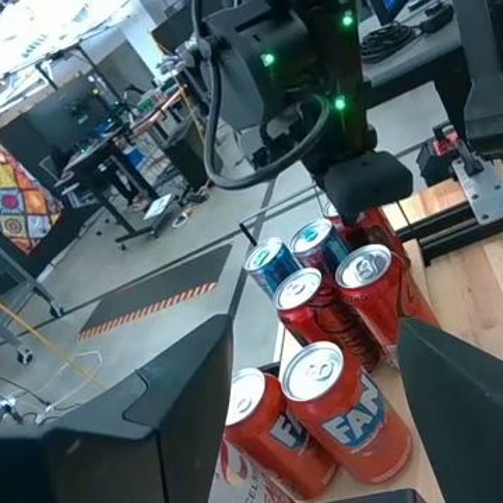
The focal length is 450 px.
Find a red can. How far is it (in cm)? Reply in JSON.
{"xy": [377, 287], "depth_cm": 38.8}
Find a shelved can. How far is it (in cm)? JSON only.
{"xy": [268, 264], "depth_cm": 49.3}
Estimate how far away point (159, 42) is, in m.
5.222
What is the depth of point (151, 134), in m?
4.545
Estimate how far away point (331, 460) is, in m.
0.393
